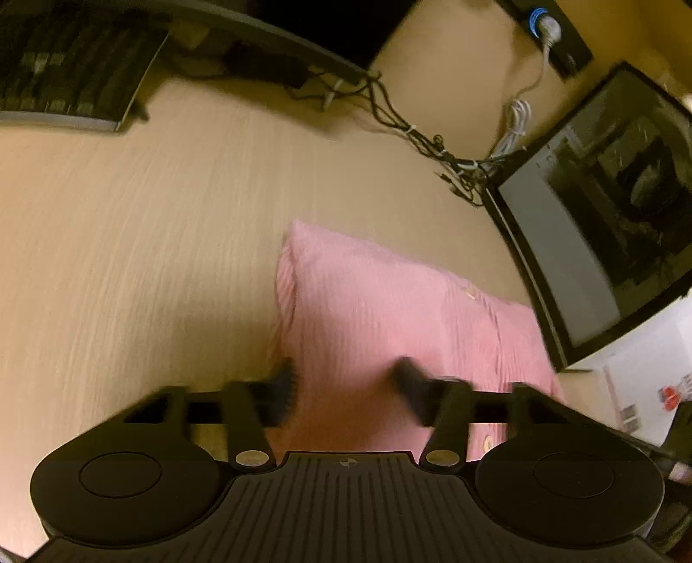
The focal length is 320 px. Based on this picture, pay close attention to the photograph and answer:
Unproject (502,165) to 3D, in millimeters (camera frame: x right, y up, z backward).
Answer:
(304, 239, -530)

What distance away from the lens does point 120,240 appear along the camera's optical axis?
0.170 meters

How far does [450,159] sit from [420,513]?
0.573 metres

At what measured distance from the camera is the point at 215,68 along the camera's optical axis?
0.321 metres

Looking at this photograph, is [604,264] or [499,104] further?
[499,104]

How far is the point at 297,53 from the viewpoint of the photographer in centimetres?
21.7

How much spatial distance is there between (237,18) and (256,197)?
0.156 meters

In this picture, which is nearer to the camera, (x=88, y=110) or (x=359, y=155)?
(x=88, y=110)

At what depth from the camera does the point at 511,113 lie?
466 millimetres

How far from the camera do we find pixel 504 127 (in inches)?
19.74

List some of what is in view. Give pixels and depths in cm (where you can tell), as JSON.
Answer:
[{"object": "pale wooden desk", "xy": [152, 238], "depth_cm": 18.4}, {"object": "dark-framed screen", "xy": [606, 225], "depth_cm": 34.5}, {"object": "keyboard", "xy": [65, 65]}]

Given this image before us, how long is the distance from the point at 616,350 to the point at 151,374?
53.6 cm

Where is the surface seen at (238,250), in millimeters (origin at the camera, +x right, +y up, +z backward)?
(-69, 30, -217)

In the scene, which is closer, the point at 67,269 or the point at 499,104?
the point at 67,269

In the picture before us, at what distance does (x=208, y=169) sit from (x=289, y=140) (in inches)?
4.54

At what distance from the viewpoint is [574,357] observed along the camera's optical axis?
0.353 m

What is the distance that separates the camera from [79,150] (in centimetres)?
17.7

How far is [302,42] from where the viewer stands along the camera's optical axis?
208 millimetres
